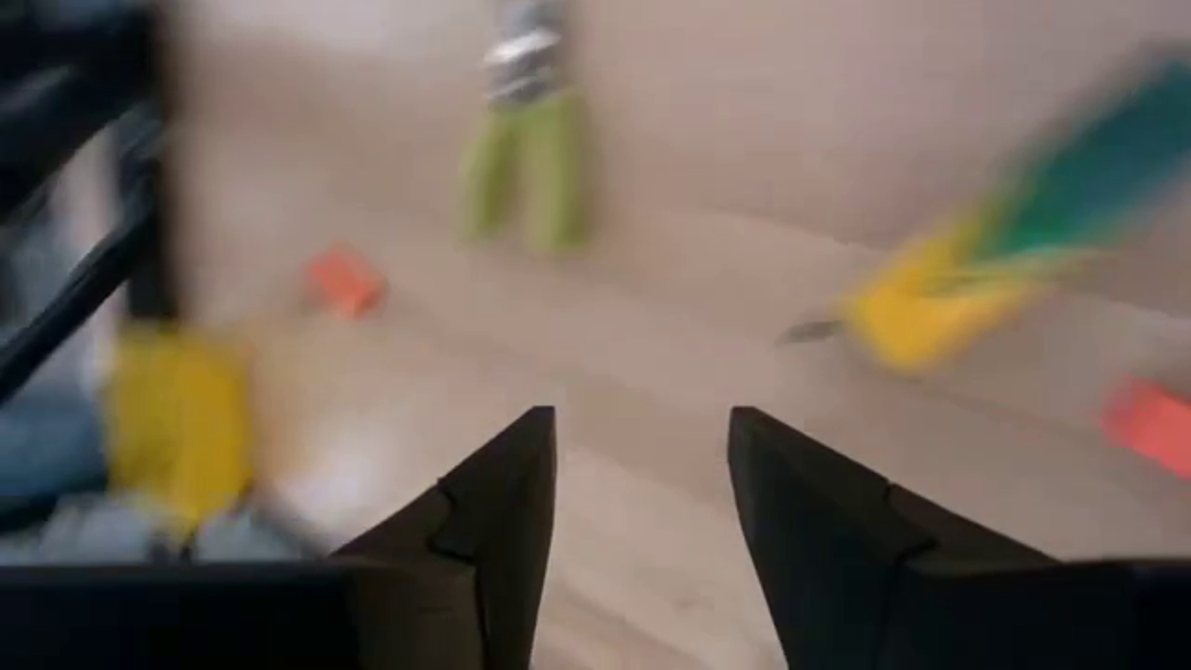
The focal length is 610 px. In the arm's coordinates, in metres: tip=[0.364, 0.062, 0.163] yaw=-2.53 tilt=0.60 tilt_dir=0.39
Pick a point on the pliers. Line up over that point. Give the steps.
Pliers: at (531, 120)
Where the gripper would land: (850, 296)
Offset right in the image ≈ -0.158 m
Offset up in the image ≈ 0.076 m
Image right, in the arm's axes = (cos(yaw), sin(yaw)) = (cos(-2.53), sin(-2.53)) = (-0.819, -0.574)
Image up, in the arm's axes = (-sin(yaw), cos(yaw)) = (0.574, -0.819)
Move = offset right · image right + offset up · image up = -0.158 · (-0.819, -0.574) + 0.076 · (0.574, -0.819) = (0.173, 0.028) m
New position = tip + move = (0.364, 0.062) + (0.173, 0.028) = (0.537, 0.090) m
Distance to move = √(0.173² + 0.028²) = 0.175 m
Lined up before moving (within 0.02 m)? 0.175 ≥ 0.02, so no
